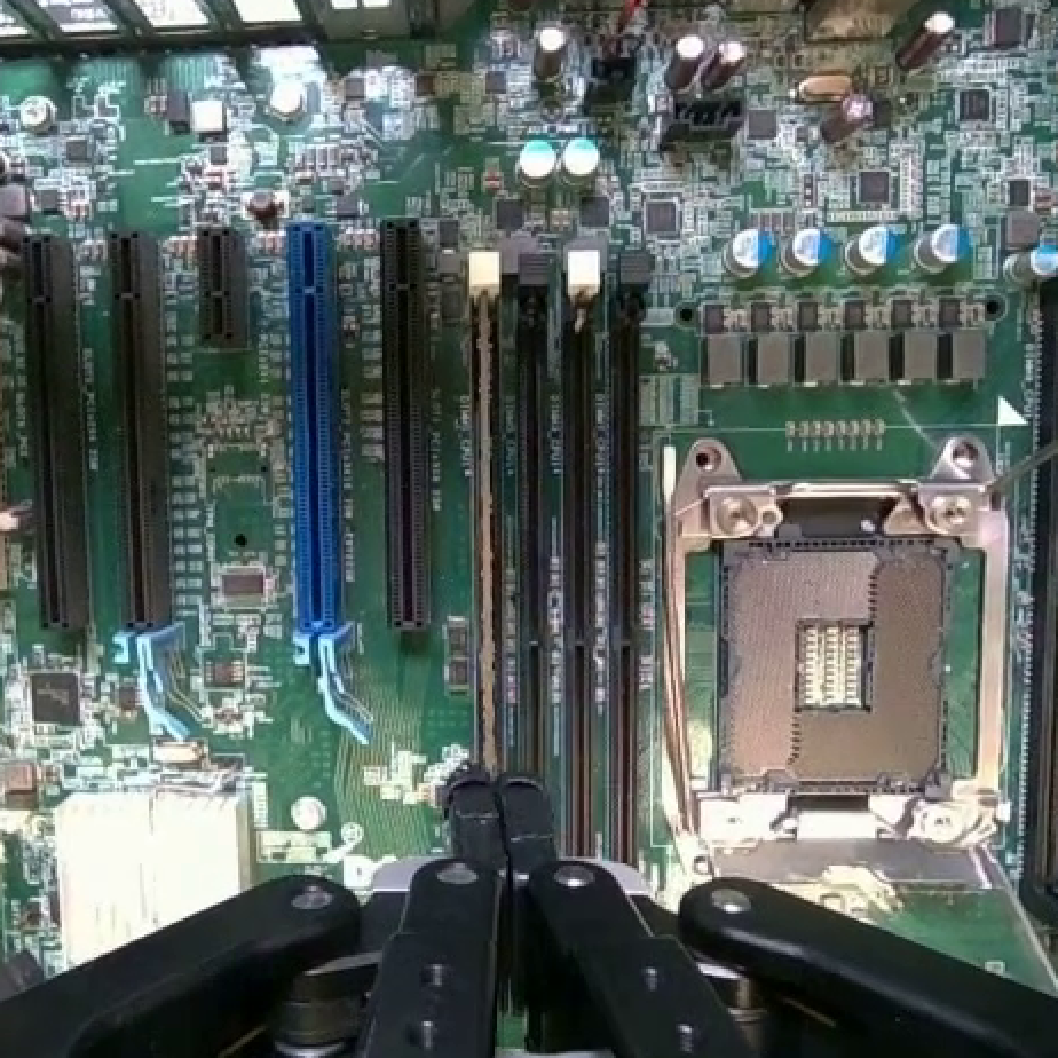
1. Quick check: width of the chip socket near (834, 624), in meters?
It measures about 0.050 m.
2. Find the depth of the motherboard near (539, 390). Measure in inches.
7.9 in.
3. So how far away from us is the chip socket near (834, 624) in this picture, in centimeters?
Its depth is about 20.3 cm.
